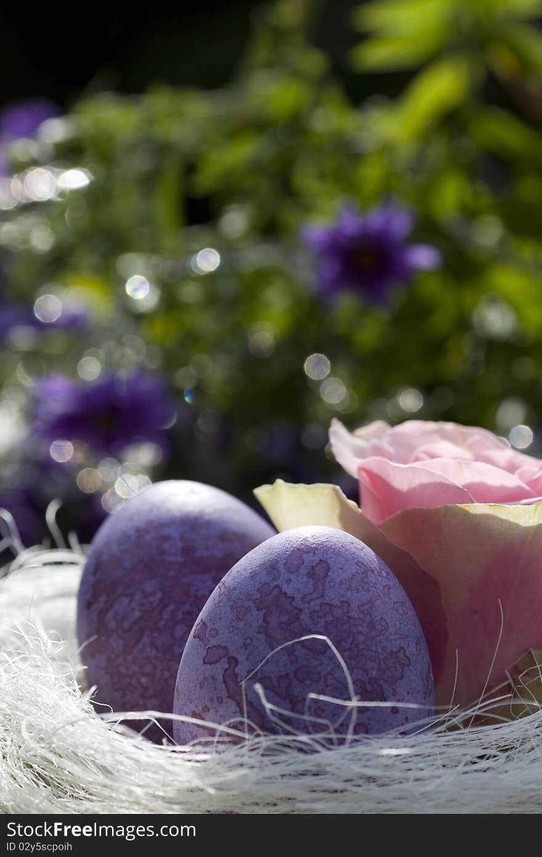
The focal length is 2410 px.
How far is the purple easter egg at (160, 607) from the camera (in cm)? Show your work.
Edge pixels: (222, 491), (98, 709)
Actual size ≈ 6.4 cm
Apparent size = √((222 - 98)² + (709 - 491)²) = 251 px
Depth = focal length × actual size / apparent size = 2410 × 6.4 / 251 = 61.5 cm
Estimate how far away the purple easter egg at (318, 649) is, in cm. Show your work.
Edge pixels: (176, 680), (433, 680)
Actual size ≈ 6.2 cm
Apparent size = 433 - 176 = 257 px
Depth = focal length × actual size / apparent size = 2410 × 6.2 / 257 = 58.1 cm
